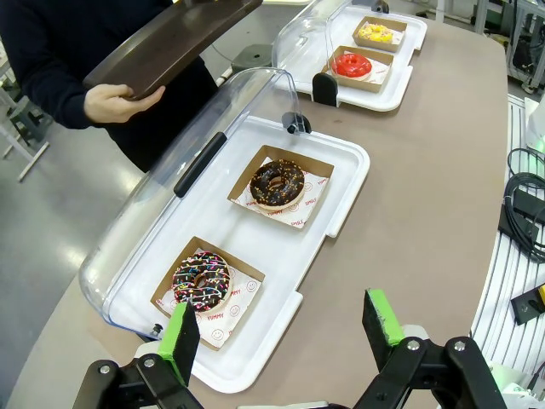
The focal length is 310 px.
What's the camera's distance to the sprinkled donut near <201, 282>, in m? 0.439 m.
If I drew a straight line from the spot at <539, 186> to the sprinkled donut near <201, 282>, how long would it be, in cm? 81.7 cm.
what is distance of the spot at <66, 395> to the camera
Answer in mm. 1231 mm.
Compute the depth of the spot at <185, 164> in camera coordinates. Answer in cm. 37.1 cm.
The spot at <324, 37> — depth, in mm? 519 mm.
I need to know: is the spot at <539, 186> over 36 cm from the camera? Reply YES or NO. YES.
